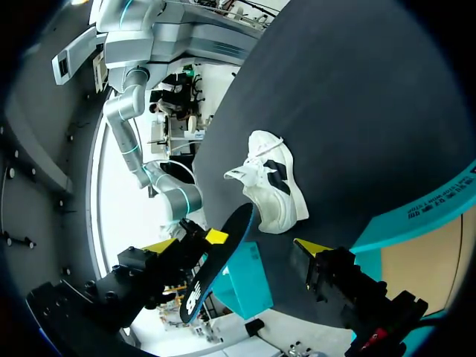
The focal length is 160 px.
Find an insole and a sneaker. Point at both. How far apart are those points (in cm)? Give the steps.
Insole: pixel (199, 285), depth ≈ 20.6 cm
Sneaker: pixel (271, 187), depth ≈ 34.4 cm
Gap in the image plane ≈ 20.7 cm
Depth gap = 34.4 - 20.6 = 13.8 cm
Distance = sqrt(gap in the image plane^2 + depth gap^2) = sqrt(20.7^2 + 13.8^2) = 24.9 cm
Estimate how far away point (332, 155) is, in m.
0.285
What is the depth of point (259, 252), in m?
0.547
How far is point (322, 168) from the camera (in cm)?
31.2
